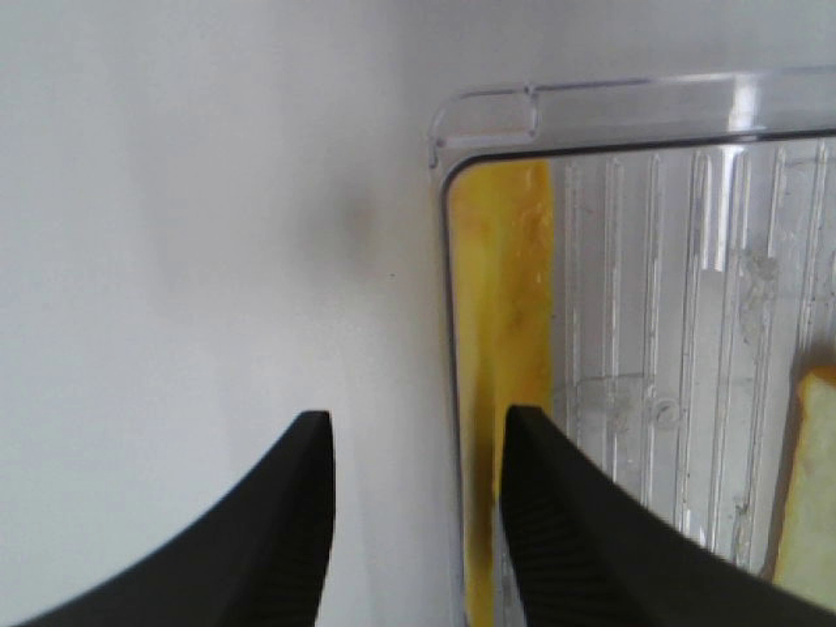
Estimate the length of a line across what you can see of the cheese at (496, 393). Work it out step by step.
Physical span: about 2.7 cm
Opposite edges: (457, 393), (550, 393)
Apparent span = 550 - 457 = 93 px
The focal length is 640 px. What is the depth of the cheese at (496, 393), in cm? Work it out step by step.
Depth = focal length * physical span / apparent span = 640 * 2.7 / 93 = 18.6 cm
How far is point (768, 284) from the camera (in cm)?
18.5
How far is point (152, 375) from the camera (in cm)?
18.9
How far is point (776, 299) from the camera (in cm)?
18.6
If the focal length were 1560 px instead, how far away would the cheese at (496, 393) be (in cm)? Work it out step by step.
Depth = focal length * physical span / apparent span = 1560 * 2.7 / 93 = 45.3 cm
